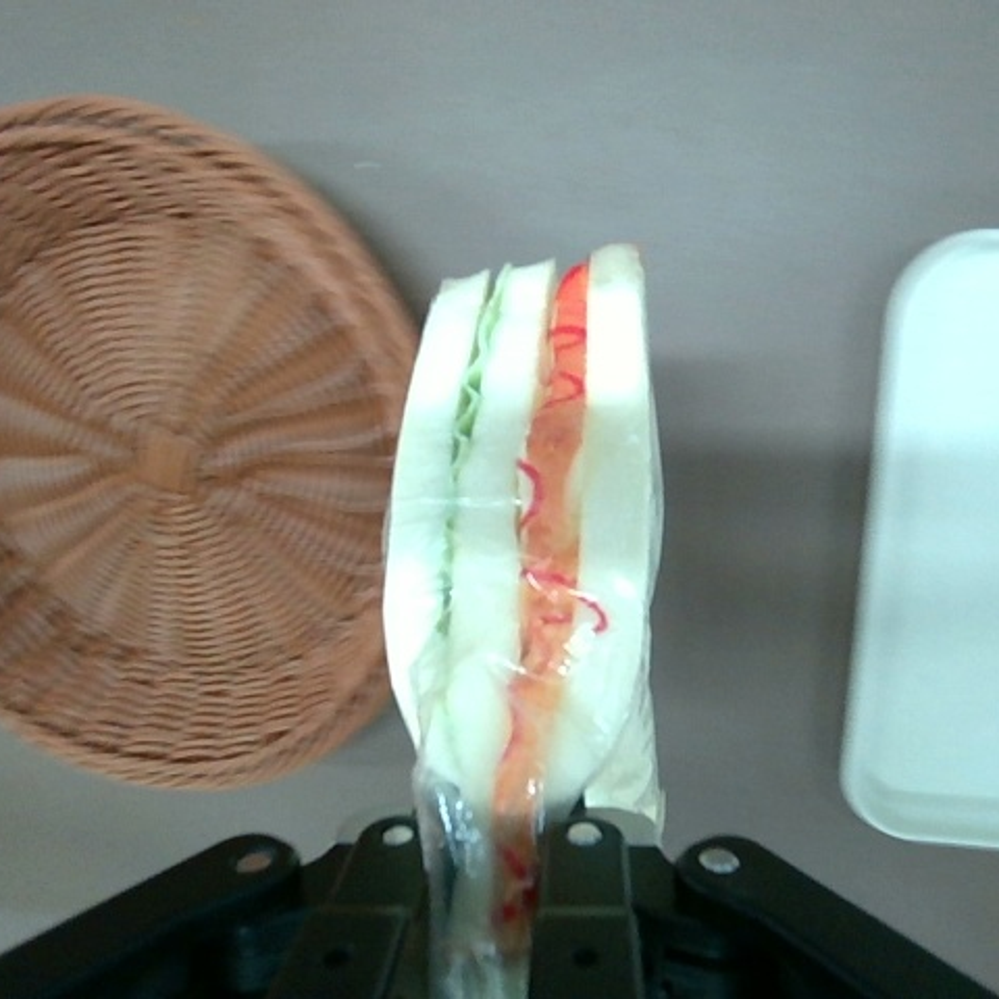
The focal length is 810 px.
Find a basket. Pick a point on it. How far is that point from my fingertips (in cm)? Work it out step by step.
Where the fingertips would meet: at (515, 769), depth ~ 16.3 cm
Basket: at (161, 352), depth ~ 36.6 cm
Ahead = object depth - fingertip depth = 36.6 - 16.3 = 20.3 cm
Right of the fingertips ~ -17.7 cm
Down from the fingertips ~ -12.4 cm
Straight-line distance = sqrt(ahead**2 + right**2 + down**2) = sqrt(20.3**2 + (-17.7)**2 + (-12.4)**2) = 29.7 cm
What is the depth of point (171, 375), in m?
0.367
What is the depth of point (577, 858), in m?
0.110
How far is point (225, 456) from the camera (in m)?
0.372
